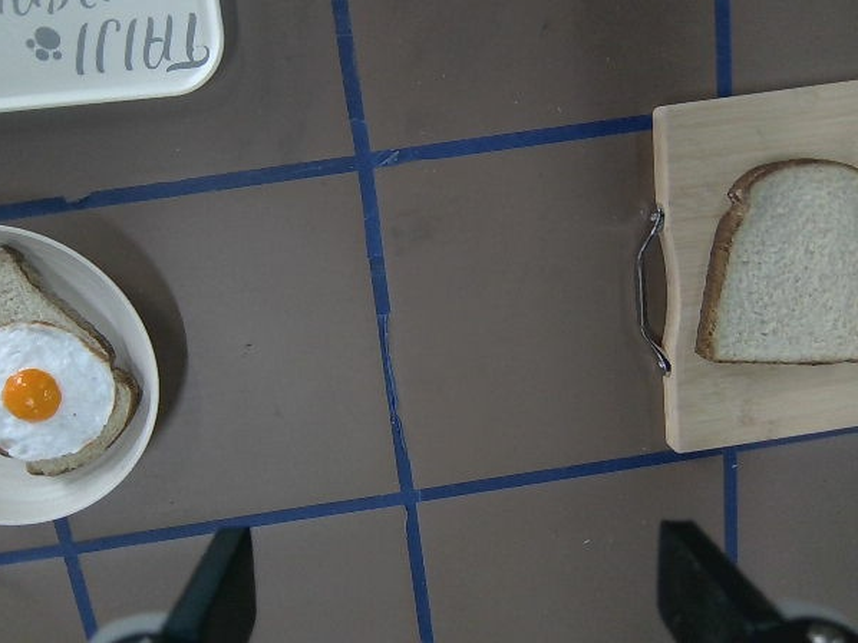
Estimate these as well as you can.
the bread at <779, 299> forward separation from fingertips along the gripper's axis:
28.2 cm
the bread at <779, 299> up/down from approach axis (gripper frame):
2.6 cm up
end effector lateral offset to the bread at <779, 299>:
23.5 cm to the right
